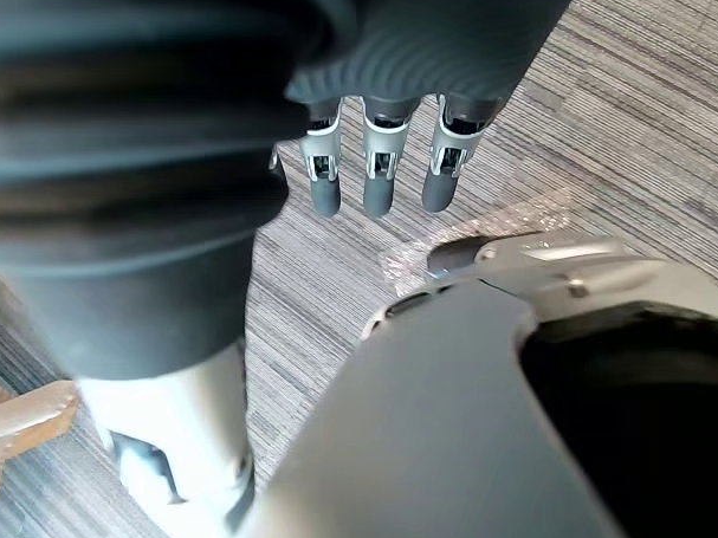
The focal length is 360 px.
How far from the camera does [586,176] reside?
55.7 cm

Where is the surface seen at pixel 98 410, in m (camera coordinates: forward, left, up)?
(0.064, 0.049, -0.027)

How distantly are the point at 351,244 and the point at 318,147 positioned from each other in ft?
1.597

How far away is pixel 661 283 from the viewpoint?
0.500ft

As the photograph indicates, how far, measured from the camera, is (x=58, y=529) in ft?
2.378

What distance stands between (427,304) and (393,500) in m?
0.071

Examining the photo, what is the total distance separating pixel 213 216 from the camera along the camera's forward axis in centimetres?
5.5

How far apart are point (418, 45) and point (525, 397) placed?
7.8 centimetres

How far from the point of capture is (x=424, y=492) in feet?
0.222

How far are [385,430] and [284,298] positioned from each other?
23.44 inches

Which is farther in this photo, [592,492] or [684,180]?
[684,180]

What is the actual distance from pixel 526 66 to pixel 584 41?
643 mm

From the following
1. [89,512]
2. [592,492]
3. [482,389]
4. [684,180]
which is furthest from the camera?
[89,512]

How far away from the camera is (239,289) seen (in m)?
0.067

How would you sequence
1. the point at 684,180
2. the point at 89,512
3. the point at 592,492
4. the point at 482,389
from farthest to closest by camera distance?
the point at 89,512 > the point at 684,180 > the point at 482,389 > the point at 592,492

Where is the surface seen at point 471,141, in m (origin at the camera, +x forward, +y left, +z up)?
(0.144, -0.044, 0.050)

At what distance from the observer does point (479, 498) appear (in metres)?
0.065

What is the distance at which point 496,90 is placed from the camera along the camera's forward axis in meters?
0.088

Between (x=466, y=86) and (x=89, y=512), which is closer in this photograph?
(x=466, y=86)

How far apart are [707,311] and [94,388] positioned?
0.193 metres

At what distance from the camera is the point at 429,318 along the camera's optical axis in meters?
0.119

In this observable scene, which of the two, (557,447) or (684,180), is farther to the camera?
(684,180)

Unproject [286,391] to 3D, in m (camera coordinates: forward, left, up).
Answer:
(0.649, 0.134, -0.228)
